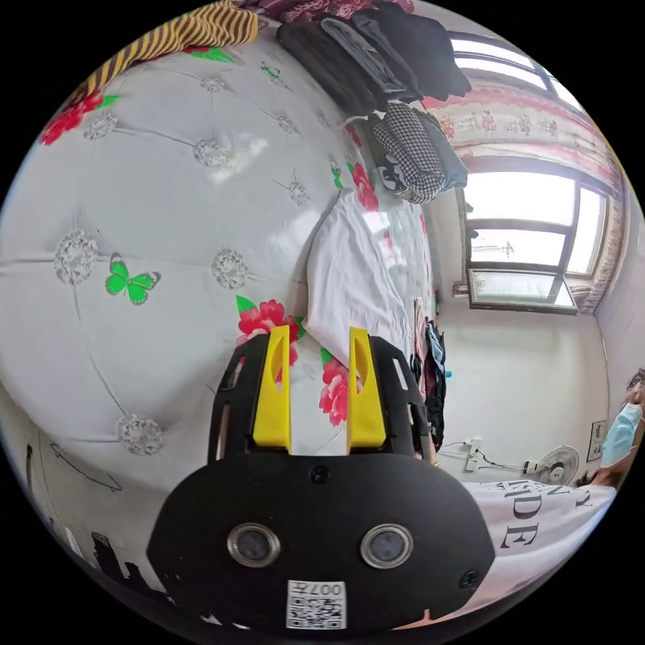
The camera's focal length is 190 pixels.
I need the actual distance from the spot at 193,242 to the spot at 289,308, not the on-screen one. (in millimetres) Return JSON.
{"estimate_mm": 109}
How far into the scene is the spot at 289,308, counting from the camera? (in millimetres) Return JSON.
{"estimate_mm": 191}
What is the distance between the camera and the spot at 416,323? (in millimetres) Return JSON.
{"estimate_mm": 798}
